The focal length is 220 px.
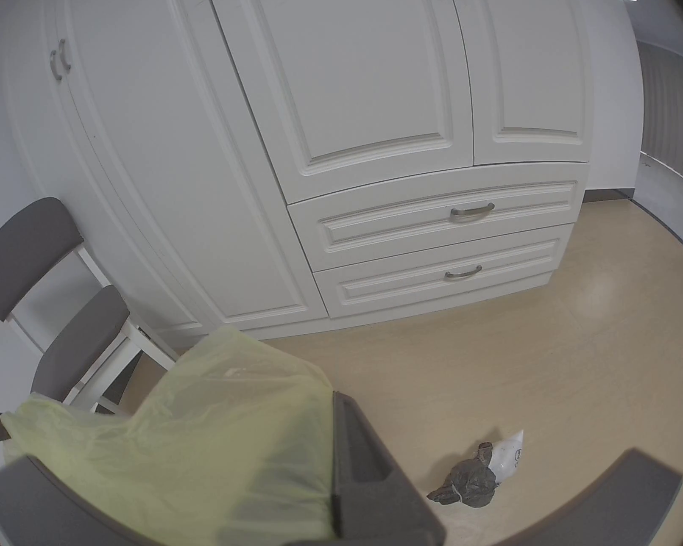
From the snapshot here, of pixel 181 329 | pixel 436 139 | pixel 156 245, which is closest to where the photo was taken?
pixel 436 139

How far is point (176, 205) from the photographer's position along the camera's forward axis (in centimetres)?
40.6

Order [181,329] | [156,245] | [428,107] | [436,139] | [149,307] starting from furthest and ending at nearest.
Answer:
[181,329], [149,307], [156,245], [436,139], [428,107]

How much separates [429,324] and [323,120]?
0.614 metres

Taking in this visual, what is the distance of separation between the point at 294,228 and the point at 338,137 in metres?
0.209

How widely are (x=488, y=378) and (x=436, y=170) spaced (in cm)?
51.8

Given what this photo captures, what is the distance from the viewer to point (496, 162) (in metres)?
0.388

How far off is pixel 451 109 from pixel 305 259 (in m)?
0.441

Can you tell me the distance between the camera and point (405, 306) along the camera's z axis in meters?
0.659

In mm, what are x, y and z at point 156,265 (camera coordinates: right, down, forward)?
(-527, -27, 502)

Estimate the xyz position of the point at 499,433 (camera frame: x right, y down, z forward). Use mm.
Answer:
(372, 361, 369)

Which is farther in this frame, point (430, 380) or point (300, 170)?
point (430, 380)

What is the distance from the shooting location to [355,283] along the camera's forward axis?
579 millimetres

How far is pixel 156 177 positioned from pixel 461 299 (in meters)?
0.882

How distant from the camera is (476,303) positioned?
670 millimetres

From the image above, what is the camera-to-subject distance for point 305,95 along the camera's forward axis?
312 mm

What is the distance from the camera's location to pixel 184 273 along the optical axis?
1.732ft

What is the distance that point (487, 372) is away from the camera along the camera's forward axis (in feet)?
1.616

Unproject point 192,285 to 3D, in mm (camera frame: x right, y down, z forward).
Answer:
(-431, 32, 554)

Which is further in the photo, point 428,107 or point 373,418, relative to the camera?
point 373,418

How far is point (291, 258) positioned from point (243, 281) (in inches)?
6.23

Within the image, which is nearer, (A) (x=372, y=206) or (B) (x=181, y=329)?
(A) (x=372, y=206)

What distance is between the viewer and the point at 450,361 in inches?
21.50
